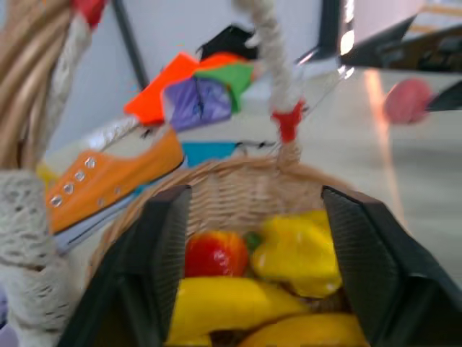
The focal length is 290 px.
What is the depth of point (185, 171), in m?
0.257
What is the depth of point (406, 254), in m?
0.062
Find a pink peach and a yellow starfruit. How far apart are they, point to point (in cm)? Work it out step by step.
Pink peach: pixel (406, 100), depth ~ 43.1 cm
Yellow starfruit: pixel (300, 253), depth ~ 21.2 cm
Difference in the image plane ~ 27.5 cm
Depth difference = 43.1 - 21.2 = 21.9 cm
Straight-line distance = sqrt(difference in the image plane**2 + depth difference**2) = sqrt(27.5**2 + 21.9**2) = 35.2 cm
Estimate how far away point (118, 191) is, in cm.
35.7
